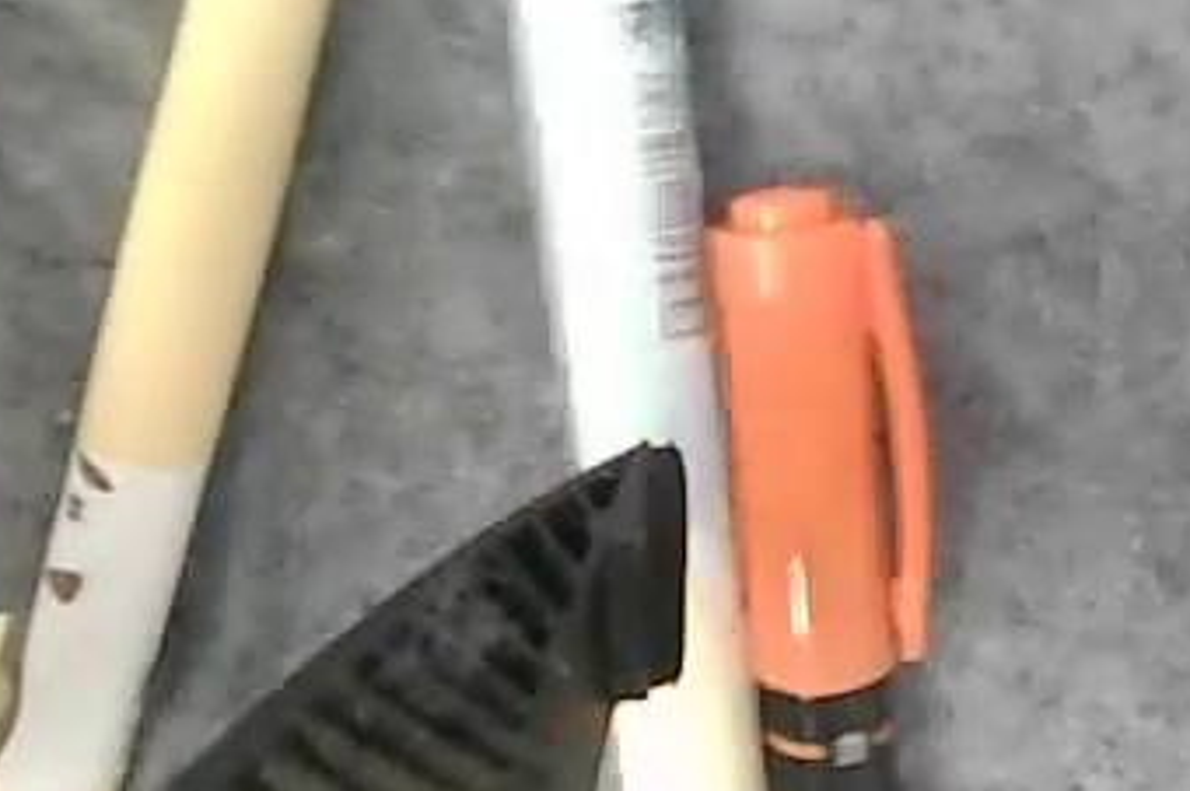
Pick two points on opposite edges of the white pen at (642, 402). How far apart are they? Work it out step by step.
Physical size ~ 1.3 cm
Edge pixels: (569, 411), (715, 394)
Size in pixels = sqrt((715 - 569)**2 + (411 - 394)**2) = 147 px
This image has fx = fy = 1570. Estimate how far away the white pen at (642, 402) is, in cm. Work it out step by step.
Distance from the camera = focal length * physical size / size in pixels = 1570 * 1.3 / 147 = 13.9 cm
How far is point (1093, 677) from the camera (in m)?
0.142
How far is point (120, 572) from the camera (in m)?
0.135
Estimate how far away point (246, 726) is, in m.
0.095
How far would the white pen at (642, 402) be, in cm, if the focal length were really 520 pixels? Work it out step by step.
Distance from the camera = focal length * physical size / size in pixels = 520 * 1.3 / 147 = 4.6 cm
